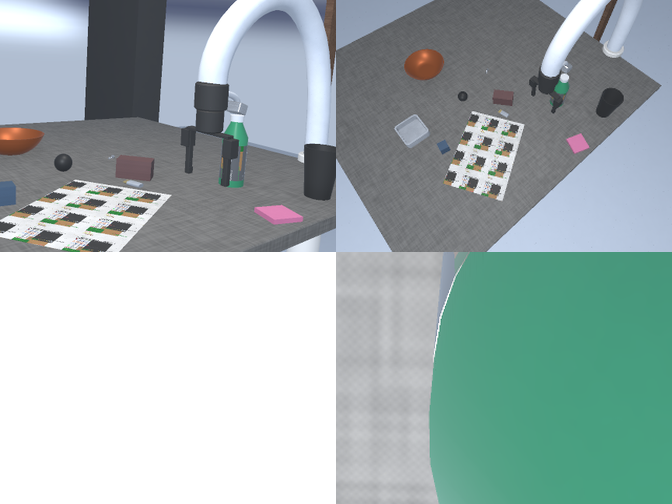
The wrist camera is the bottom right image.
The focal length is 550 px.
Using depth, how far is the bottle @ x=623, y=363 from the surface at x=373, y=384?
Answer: 14 centimetres
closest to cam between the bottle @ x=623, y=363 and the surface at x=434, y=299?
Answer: The bottle @ x=623, y=363
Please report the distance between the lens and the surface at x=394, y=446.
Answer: 17 centimetres
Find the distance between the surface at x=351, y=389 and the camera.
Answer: 16 centimetres
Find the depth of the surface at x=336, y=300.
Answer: 15 centimetres
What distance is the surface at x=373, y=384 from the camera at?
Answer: 16 centimetres
